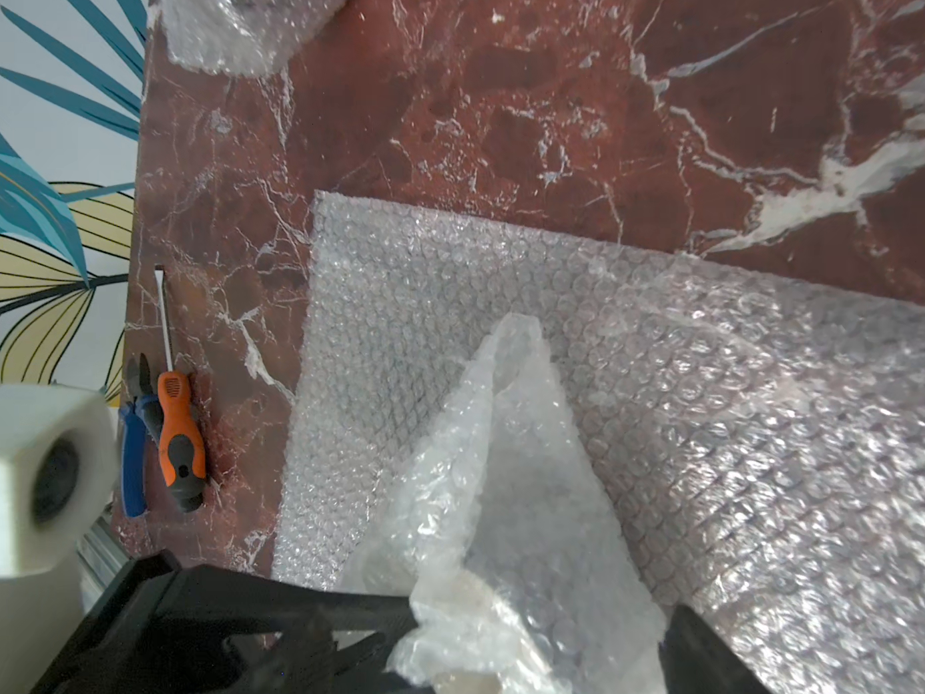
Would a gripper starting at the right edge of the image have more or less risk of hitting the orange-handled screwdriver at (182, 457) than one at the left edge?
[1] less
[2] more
1
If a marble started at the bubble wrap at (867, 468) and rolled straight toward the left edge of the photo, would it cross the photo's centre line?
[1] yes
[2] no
1
